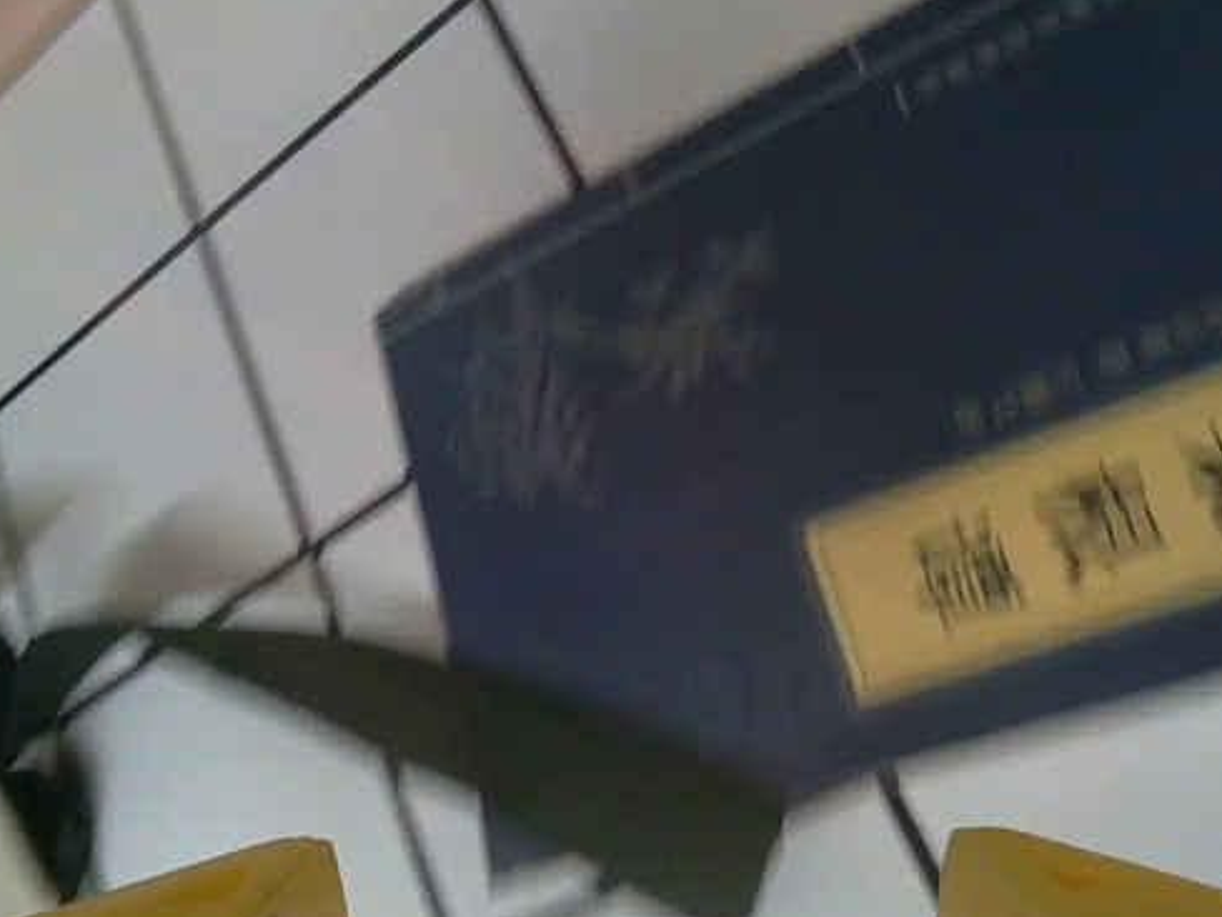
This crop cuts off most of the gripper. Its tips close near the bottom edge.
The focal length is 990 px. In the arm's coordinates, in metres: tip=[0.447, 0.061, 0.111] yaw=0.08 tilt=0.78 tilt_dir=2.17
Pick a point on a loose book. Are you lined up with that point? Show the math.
Loose book: pixel (945, 384)
Going straight down, the gripper lands at: (872, 802)
Gap right in the image: about 0.021 m
Gap up in the image: about 0.071 m
Image right, in the arm's axes = (cos(yaw), sin(yaw)) = (cos(0.08), sin(0.08)) = (0.997, 0.080)
Image up, in the arm's axes = (-sin(yaw), cos(yaw)) = (-0.080, 0.997)
Move = gap right * image right + gap up * image up = 0.021 * (0.997, 0.080) + 0.071 * (-0.080, 0.997) = (0.015, 0.072) m
New position = tip + move = (0.447, 0.061) + (0.015, 0.072) = (0.462, 0.133) m
Length of the move = sqrt(0.015^2 + 0.072^2) = 0.074 m
Lined up (within 0.02 m)? 0.074 >= 0.02, so no
